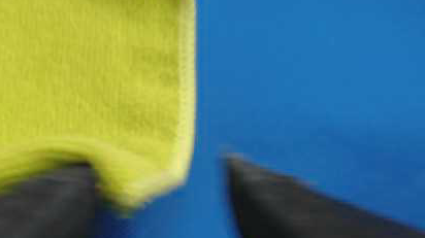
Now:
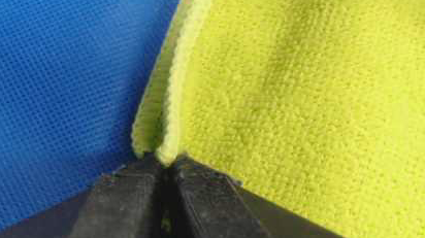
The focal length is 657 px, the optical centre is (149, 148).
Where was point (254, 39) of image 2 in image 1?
out of view
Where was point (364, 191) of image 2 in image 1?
out of view
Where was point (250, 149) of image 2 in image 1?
out of view
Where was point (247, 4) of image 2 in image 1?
out of view
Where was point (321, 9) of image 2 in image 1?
out of view
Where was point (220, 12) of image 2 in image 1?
out of view
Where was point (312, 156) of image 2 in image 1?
out of view
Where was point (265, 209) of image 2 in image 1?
on the gripper
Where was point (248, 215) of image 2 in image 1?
on the gripper
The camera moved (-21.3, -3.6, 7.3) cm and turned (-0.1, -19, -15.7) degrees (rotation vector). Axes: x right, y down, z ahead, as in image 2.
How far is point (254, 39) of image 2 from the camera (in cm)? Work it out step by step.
Same point in image 1: out of view, so can't triangulate
Depth by eye ≈ 17.2 cm
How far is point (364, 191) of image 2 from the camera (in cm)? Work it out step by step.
Same point in image 1: out of view, so can't triangulate
Depth by eye ≈ 15.9 cm
